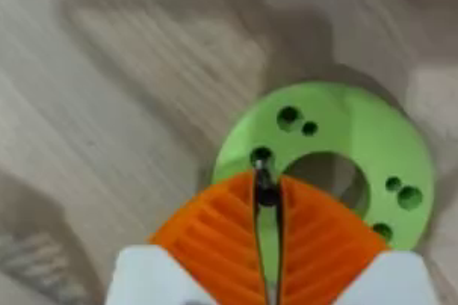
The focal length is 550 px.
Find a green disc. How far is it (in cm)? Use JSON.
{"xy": [318, 117], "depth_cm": 21.0}
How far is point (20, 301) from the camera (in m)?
0.260
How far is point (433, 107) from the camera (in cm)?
22.7
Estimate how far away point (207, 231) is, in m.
0.165
